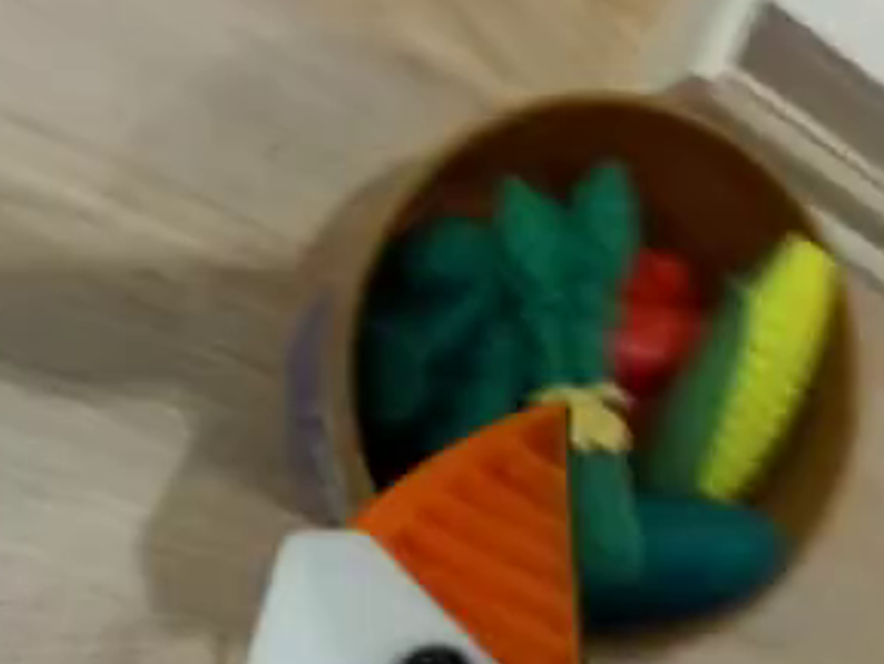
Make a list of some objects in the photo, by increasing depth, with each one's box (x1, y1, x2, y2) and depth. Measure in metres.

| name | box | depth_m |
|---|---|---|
| green toy leafy vegetable | [496, 165, 642, 603] | 0.264 |
| brown round bowl | [291, 95, 860, 551] | 0.298 |
| red toy vegetable | [612, 251, 704, 401] | 0.304 |

